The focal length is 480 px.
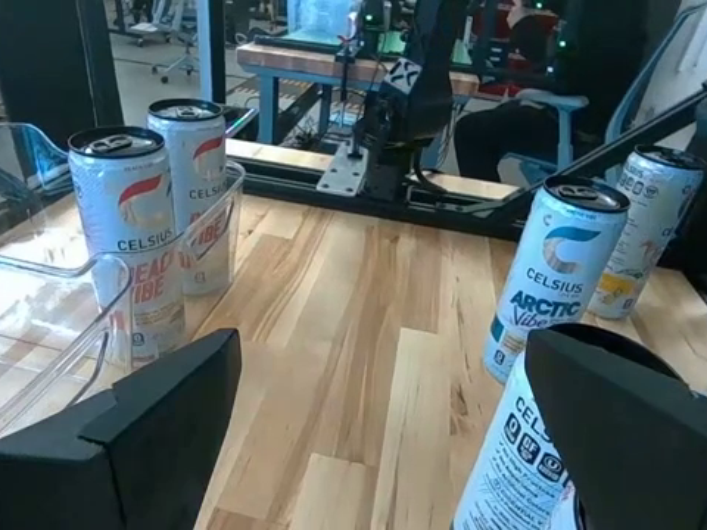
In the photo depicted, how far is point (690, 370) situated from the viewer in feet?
1.351

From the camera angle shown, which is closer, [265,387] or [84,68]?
[265,387]

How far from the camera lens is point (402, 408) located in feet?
1.121

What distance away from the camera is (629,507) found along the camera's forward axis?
0.075m

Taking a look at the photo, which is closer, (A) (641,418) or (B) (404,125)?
(A) (641,418)

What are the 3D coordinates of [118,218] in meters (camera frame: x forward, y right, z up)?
(0.291, -0.145, 0.029)

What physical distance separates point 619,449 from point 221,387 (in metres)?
0.071

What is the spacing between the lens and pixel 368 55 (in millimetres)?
1585

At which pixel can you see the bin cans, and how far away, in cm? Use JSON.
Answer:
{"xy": [152, 206], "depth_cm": 29.9}

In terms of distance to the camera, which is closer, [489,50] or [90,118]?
[489,50]

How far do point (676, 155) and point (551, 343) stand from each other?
0.406 meters

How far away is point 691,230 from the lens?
533 mm

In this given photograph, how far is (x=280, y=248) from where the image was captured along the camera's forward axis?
0.511 m

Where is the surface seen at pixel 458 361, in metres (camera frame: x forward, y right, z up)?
(0.391, 0.086, -0.079)

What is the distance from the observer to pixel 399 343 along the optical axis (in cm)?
40.0

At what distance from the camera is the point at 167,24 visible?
4.679 m

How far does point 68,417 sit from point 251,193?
0.568 meters

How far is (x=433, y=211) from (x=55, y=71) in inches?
104.05
